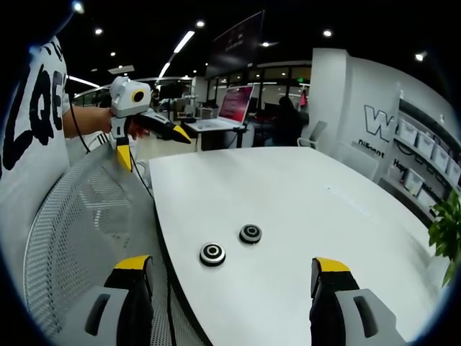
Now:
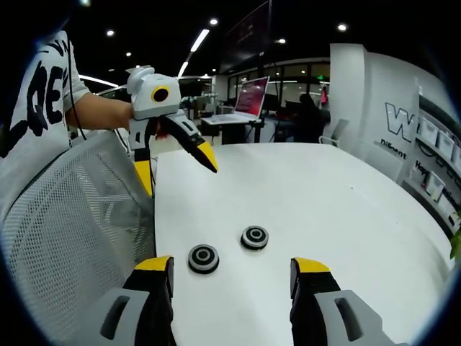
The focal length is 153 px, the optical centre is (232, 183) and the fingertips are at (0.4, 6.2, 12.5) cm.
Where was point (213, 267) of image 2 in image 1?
[221, 261]
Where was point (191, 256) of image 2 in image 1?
[203, 251]
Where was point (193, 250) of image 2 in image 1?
[204, 246]
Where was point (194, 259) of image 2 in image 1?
[205, 253]
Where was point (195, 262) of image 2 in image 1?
[206, 256]
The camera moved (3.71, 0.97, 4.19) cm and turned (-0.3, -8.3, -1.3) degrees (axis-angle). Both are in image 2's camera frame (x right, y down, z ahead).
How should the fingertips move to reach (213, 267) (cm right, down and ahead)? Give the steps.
In image 1: (221, 261)
Lens distortion: noticeable, but triangulation still works here
Without the rotation = (221, 261) rotated by (0.3, 8.3, 1.3) degrees = (241, 260)
Disparity in x = 241 - 213 = 28 px
Pixels from centre = 241 - 232 = 9 px
Depth = (focal length · move right - pixels from centre · move ahead) / disparity = (153 · 3.71 - 9 · 4.19) / 28 = (567.63 - 37.71) / 28 = 529.92 / 28 = 18.9 cm
Right of the camera ≈ -2.6 cm
Down from the camera ≈ 11.7 cm
From the fingertips = (right, down, depth) - fingertips = (-2.6, 11.7, 18.9) - (0.4, 6.2, 12.5) = (-3.0, 5.5, 6.4) cm
Between the fingers? no
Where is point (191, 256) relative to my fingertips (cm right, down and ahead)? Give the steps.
In image 1: (203, 251)
Lens distortion: noticeable, but triangulation still works here
Without the rotation = (203, 251) rotated by (0.3, 8.3, 1.3) degrees = (224, 248)
Disparity in x = 224 - 191 = 33 px
Pixels from centre = 224 - 232 = -8 px
Depth = (focal length · move right - pixels from centre · move ahead) / disparity = (153 · 3.71 - (-8) · 4.19) / 33 = (567.63 - (-33.52)) / 33 = 601.15 / 33 = 18.2 cm
Right of the camera ≈ -5.4 cm
Down from the camera ≈ 9.7 cm
From the fingertips = (right, down, depth) - fingertips = (-5.4, 9.7, 18.2) - (0.4, 6.2, 12.5) = (-5.8, 3.5, 5.7) cm
Between the fingers? no
